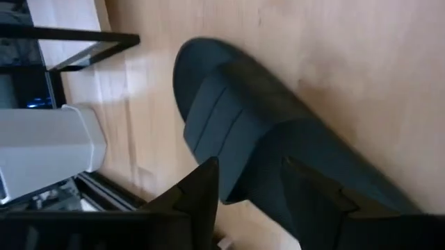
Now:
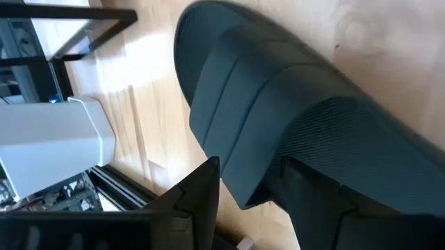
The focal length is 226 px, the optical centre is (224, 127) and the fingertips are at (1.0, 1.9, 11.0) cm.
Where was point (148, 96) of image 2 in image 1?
[143, 109]
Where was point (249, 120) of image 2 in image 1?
[232, 134]
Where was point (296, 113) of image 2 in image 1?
[268, 129]
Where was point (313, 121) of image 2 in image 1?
[280, 136]
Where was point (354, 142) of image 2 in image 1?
[308, 153]
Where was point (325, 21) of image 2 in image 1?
[290, 60]
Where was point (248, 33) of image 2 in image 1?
[233, 68]
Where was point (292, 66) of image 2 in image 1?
[265, 94]
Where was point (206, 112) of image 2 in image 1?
[198, 126]
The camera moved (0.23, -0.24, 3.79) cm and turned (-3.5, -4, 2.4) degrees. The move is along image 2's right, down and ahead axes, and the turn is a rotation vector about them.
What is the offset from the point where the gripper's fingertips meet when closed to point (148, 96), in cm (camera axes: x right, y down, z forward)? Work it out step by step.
Match in image 1: (143, 109)
Lens distortion: small
Without the rotation = (143, 109) rotated by (3.5, 4, -2.4) degrees = (159, 99)
Parallax in x = 159 − 148 = 11 px
Pixels from centre = 159 − 224 = -65 px
Depth = (focal length × move right − pixels from centre × move ahead) / parallax = (226 × 0.23 − (-65) × 3.79) / 11 = (51.98 − (-246.35)) / 11 = 298.33 / 11 = 27.1 cm
Right of the camera = (x − centre x) × depth / focal length = (148 − 224) × 27.1 / 226 = -9.1 cm
Down from the camera = (y − centre y) × depth / focal length = (96 − 127) × 27.1 / 226 = -3.7 cm
Offset = (right, down, depth) − fingertips = (-9.1, -3.7, 27.1) − (1.0, 1.9, 11.0) = (-10.1, -5.6, 16.1) cm
Would the fingertips close on that exact spot? no
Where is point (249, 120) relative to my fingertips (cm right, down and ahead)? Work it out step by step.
Match in image 1: (232, 134)
Lens distortion: small
Without the rotation = (232, 134) rotated by (3.5, 4, -2.4) degrees = (248, 120)
Parallax in x = 248 − 249 = -1 px, too small to triangulate
Depth by eye ≈ 11.5 cm
Right of the camera = (x − centre x) × depth / focal length = (249 − 224) × 11.5 / 226 = 1.3 cm
Down from the camera = (y − centre y) × depth / focal length = (120 − 127) × 11.5 / 226 = -0.4 cm
Offset = (right, down, depth) − fingertips = (1.3, -0.4, 11.5) − (1.0, 1.9, 11.0) = (0.3, -2.3, 0.5) cm
Would the fingertips close on that exact spot? no
